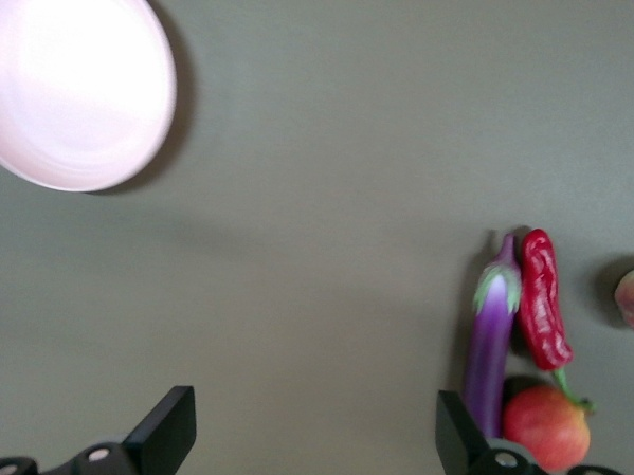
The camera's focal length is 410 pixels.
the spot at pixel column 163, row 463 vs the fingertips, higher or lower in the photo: lower
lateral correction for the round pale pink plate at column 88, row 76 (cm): 22.0 to the left
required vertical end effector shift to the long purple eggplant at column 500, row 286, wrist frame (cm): 2.0 up
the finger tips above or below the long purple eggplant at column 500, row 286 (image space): below
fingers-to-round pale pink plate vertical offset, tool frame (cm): 20.8 up
